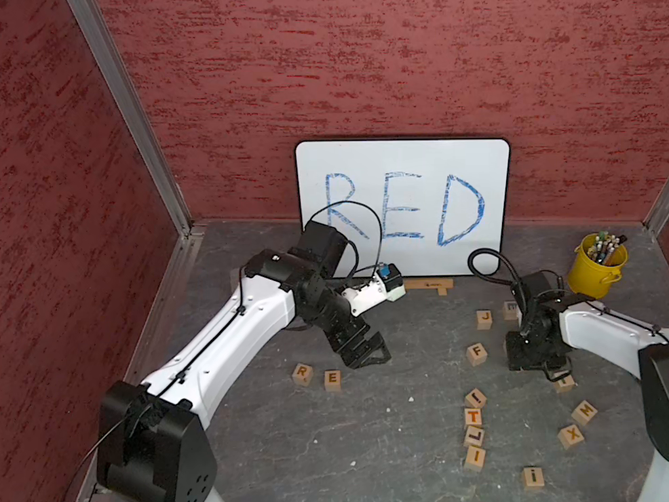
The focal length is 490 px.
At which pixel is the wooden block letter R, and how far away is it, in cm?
(302, 374), 94.1 cm
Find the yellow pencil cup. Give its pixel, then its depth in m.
(599, 260), 0.996 m
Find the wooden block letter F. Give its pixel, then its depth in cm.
(478, 355), 96.7 cm
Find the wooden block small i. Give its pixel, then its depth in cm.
(533, 477), 82.3 cm
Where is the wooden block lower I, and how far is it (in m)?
(476, 455), 0.844 m
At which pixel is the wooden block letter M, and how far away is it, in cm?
(585, 411), 89.8 cm
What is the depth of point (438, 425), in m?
0.91
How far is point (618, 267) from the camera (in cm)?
101.2
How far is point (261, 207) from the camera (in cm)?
123.2
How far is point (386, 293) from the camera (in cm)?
73.6
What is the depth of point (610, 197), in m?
1.20
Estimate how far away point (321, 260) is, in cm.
65.9
